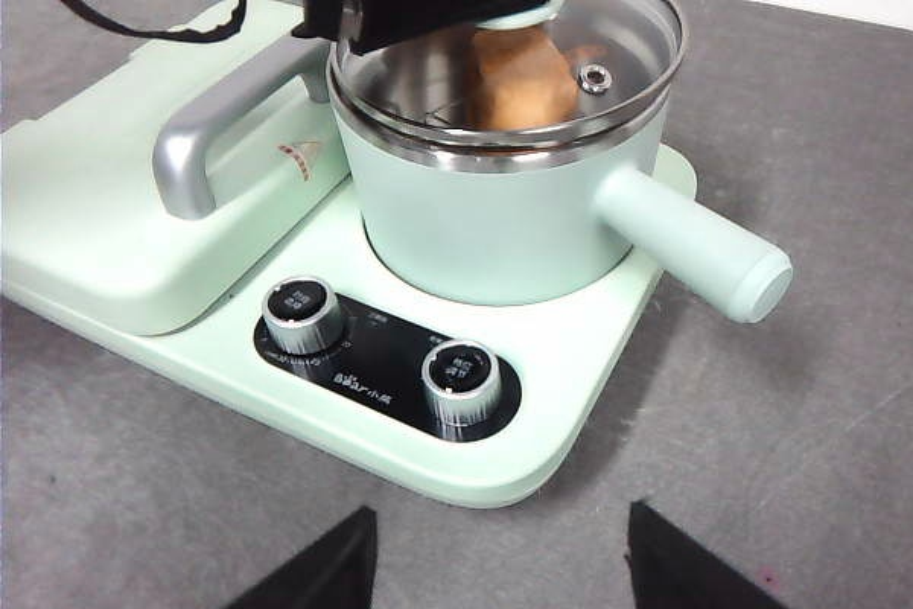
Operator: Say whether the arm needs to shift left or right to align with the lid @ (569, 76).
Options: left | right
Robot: right
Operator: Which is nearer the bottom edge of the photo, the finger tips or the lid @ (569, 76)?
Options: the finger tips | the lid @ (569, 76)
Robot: the finger tips
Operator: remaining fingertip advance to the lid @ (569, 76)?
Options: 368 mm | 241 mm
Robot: 241 mm
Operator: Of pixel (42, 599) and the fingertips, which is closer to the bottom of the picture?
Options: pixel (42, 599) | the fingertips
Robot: pixel (42, 599)
